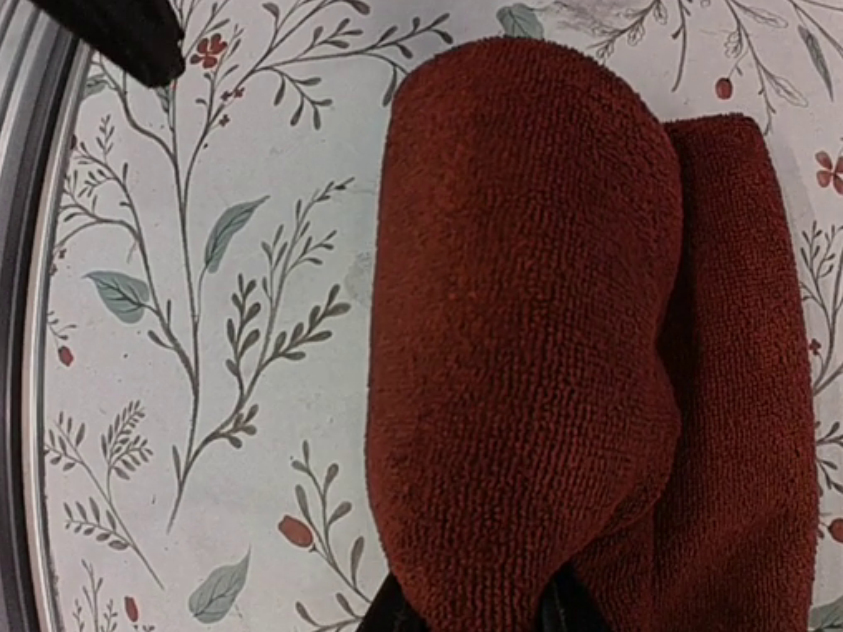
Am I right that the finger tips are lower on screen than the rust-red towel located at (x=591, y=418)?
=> yes
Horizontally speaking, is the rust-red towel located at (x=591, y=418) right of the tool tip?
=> yes
